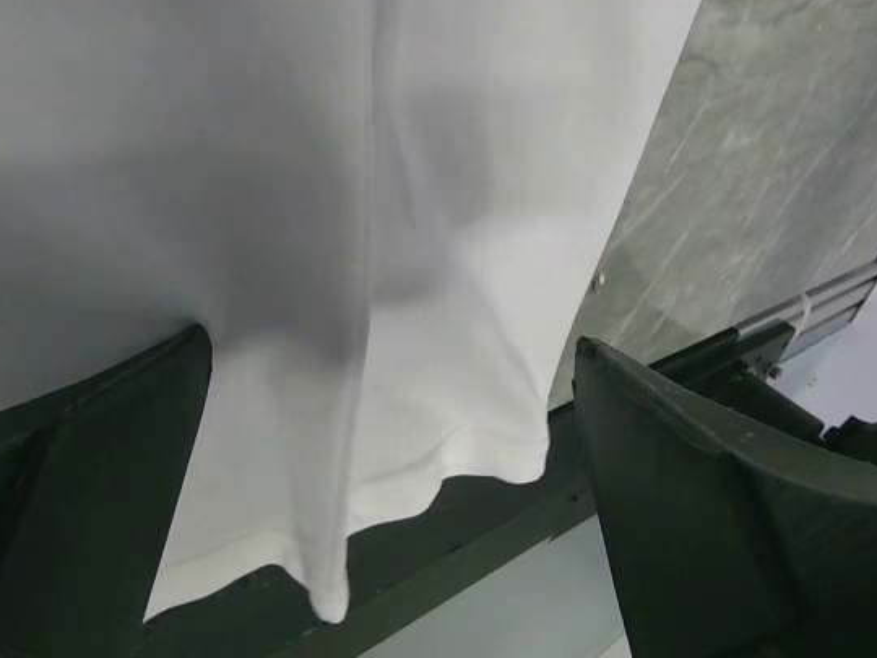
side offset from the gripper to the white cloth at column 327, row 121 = 0.013 meters left
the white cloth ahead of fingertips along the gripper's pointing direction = 0.028 meters
